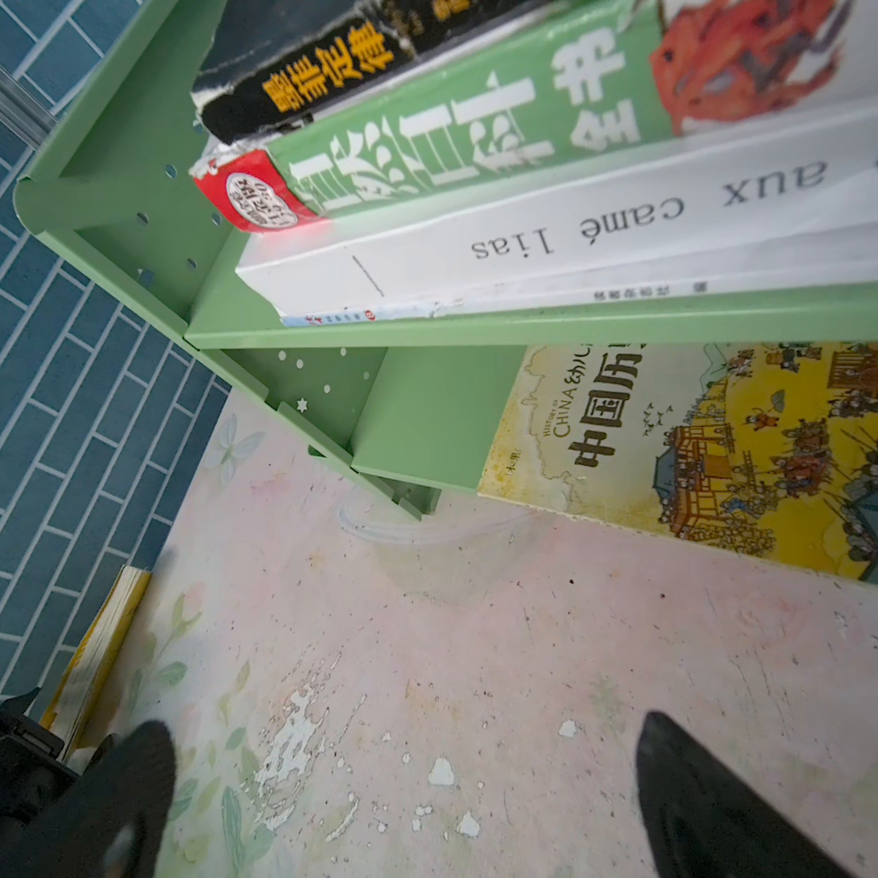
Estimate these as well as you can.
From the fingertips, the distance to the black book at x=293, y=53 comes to 14 cm.
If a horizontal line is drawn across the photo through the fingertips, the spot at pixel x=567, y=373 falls above it.
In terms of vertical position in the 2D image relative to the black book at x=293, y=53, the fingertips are further down.
